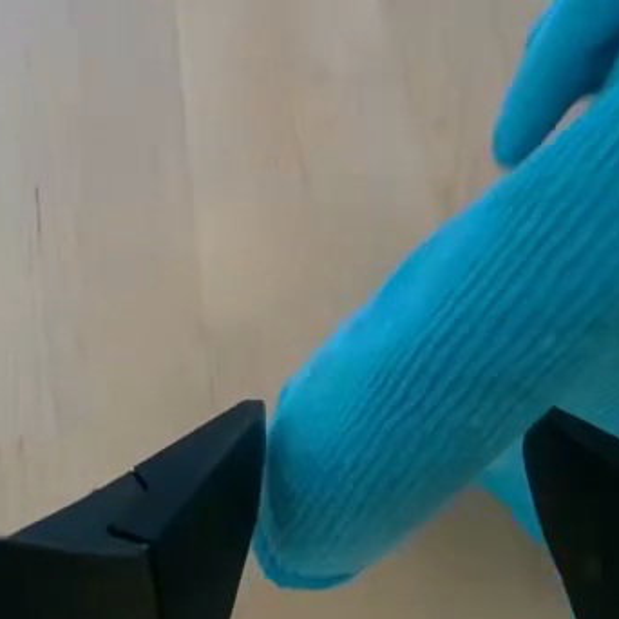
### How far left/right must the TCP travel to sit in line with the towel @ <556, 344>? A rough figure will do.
Right 2 cm

